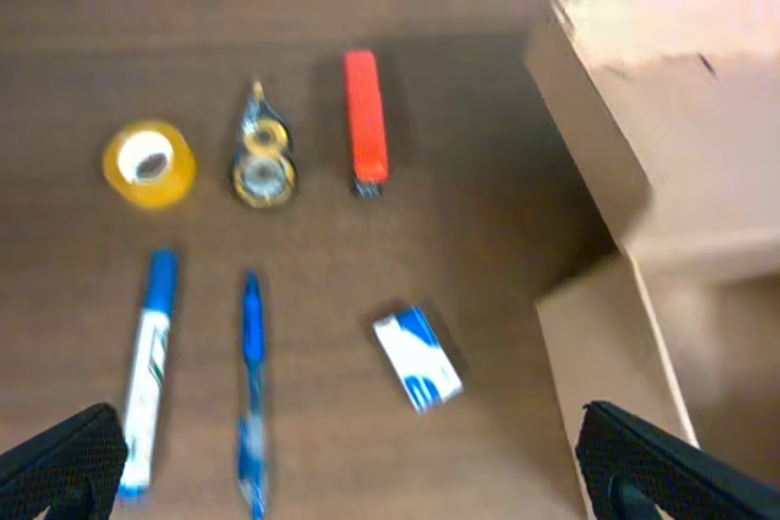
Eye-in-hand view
Q: Grasp planning: width of the yellow tape roll at (149, 163), in mm?
A: Approximately 57 mm
Q: Depth to the yellow tape roll at (149, 163), please. (in mm)
A: Approximately 318 mm
Q: Camera-to-red-orange bar range, in mm?
A: Approximately 310 mm
